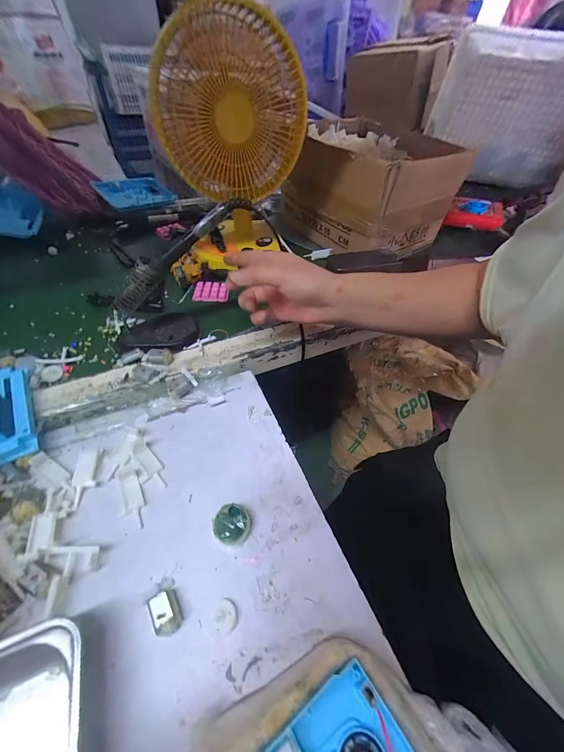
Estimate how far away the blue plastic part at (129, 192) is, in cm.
72.5
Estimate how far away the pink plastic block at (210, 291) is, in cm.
51.0
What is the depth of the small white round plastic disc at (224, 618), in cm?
23.5
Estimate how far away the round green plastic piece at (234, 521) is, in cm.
27.3
